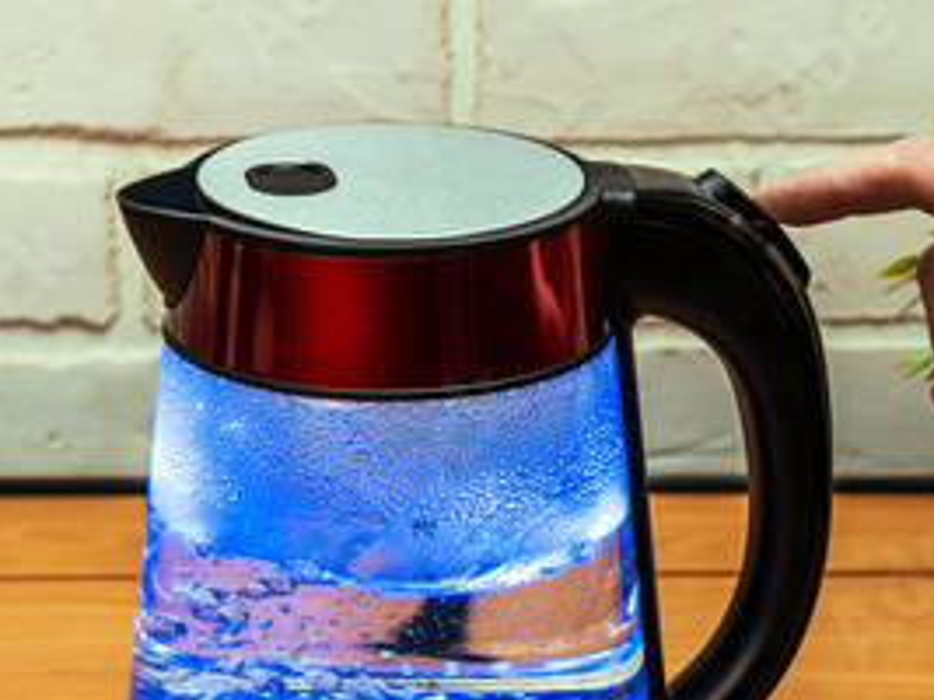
[request] Before I go further, how long is the kettle lid located at (390,183)?
A: 146 millimeters B: 213 millimeters C: 310 millimeters D: 100 millimeters
[reply] D
[request] What's the distance to the kettle lid located at (390,183) from the camera position?
A: 801 millimeters B: 523 millimeters
[reply] A
[request] What distance is there between the kettle lid located at (390,183) and the electric kettle located at (435,565)?
A: 54 millimeters B: 99 millimeters C: 16 millimeters D: 29 millimeters
[reply] B
